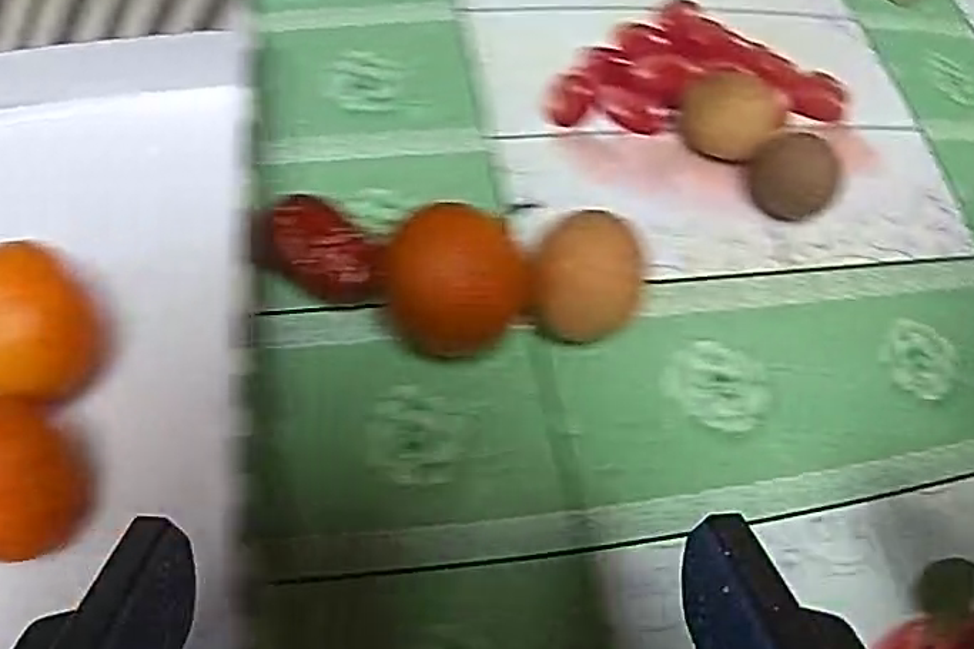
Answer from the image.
Find the depth of the round brown fruit located at column 586, row 263. Roughly is fine.
=> 18 centimetres from the camera.
Quick one: is the round brown fruit located at column 586, row 263 under 1 centimetre wide? Reply YES or NO.
=> NO
